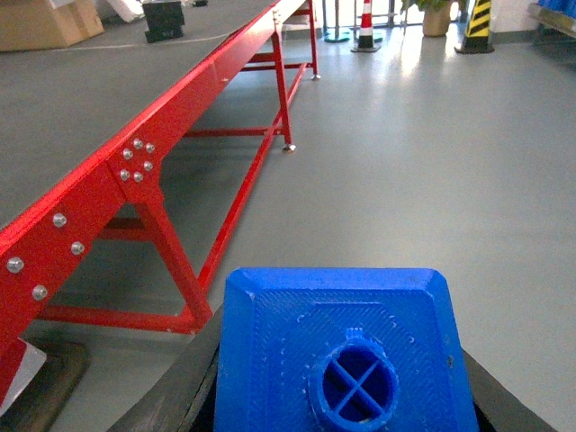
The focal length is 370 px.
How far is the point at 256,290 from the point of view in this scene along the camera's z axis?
7.0 cm

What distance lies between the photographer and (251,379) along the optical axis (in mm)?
63

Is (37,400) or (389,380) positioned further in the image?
(37,400)

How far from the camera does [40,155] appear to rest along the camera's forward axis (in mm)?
655

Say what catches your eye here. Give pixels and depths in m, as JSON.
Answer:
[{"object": "small bright blue plastic block", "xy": [342, 346], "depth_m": 0.061}]

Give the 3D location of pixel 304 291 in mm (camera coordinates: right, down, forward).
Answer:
(2, 12, 66)

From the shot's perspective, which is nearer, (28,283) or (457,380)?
(457,380)

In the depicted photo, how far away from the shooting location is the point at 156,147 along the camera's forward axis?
2.504 ft

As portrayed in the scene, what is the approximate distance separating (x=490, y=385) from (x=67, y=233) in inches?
23.21

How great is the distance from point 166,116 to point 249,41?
0.755m

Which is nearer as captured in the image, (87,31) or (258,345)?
(258,345)

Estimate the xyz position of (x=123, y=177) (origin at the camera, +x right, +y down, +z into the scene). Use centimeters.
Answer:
(-31.1, -8.6, 65.7)

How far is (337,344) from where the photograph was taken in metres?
0.063

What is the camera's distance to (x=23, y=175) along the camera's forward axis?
0.594 metres

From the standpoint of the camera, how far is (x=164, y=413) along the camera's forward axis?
63 millimetres

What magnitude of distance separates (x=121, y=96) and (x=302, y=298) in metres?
0.963

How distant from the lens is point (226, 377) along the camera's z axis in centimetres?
6.3

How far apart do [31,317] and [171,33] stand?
122.6 centimetres
